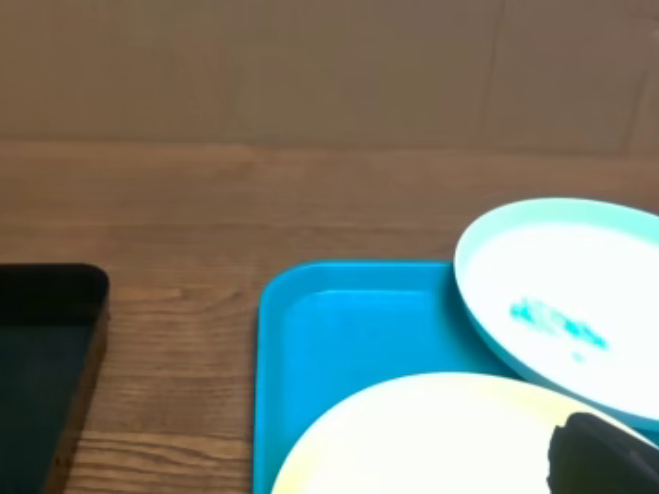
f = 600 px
Question: Along the approach direction, how far is the white plate at <624, 311> past the fingertips?
Answer: 9.1 inches along the approach axis.

Question: how far till the fingertips are even with the tray at <361, 319>
Answer: Something like 9.3 inches.

Question: lateral offset of the white plate at <624, 311> from the gripper fingers?
Answer: Maybe 8.6 inches to the right.

Question: left/right distance from the fingertips to the tray at <361, 319>
Answer: Roughly 2.4 inches to the right for the tray at <361, 319>.

